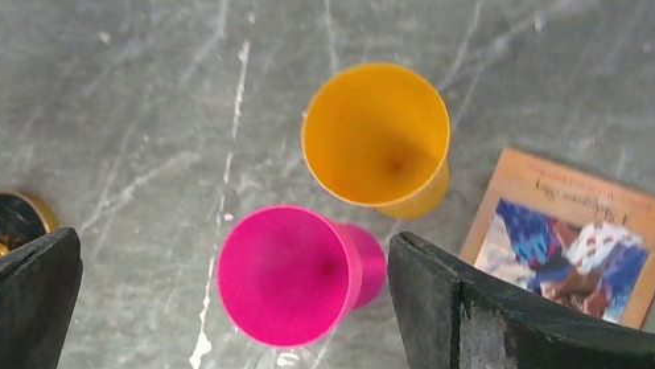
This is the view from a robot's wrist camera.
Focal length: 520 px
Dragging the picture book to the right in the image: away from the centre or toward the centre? Away from the centre.
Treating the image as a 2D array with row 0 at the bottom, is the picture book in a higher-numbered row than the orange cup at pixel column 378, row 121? No.
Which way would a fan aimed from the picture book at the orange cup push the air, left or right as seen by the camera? Left.
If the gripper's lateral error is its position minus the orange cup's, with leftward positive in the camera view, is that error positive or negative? Positive.
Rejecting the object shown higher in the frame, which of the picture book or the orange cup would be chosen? The picture book.
